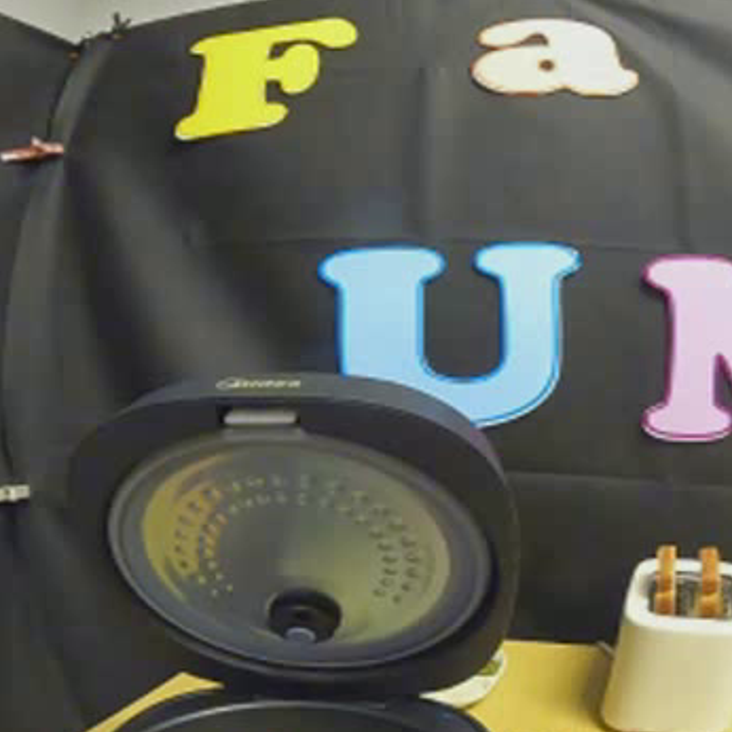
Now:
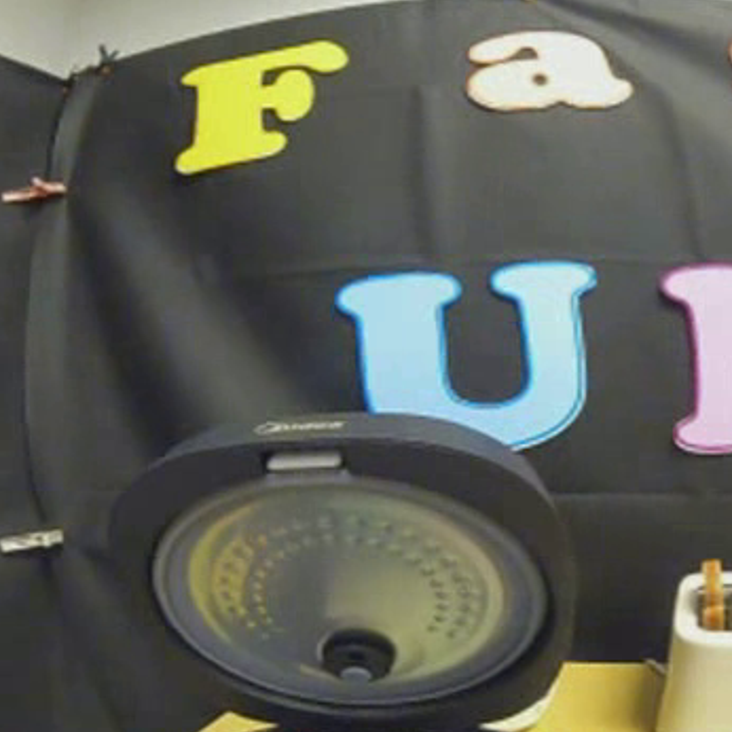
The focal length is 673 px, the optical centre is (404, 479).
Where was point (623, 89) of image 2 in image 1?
[629, 80]
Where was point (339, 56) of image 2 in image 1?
[349, 33]
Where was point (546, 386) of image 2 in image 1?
[520, 365]
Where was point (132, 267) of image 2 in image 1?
[121, 227]
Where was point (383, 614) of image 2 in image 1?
[331, 576]
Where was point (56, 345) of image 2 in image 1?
[40, 301]
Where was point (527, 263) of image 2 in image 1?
[514, 244]
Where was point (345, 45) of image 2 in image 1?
[357, 23]
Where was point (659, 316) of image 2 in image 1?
[639, 303]
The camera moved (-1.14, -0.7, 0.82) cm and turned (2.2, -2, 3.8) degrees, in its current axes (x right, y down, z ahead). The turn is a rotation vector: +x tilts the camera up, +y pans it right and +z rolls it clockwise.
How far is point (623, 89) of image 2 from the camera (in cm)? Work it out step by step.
In image 1: (629, 80)
Lens distortion: too large to triangulate
Depth ≈ 74.0 cm
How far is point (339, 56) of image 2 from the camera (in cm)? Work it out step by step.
In image 1: (349, 33)
Lens distortion: too large to triangulate
Depth ≈ 80.0 cm
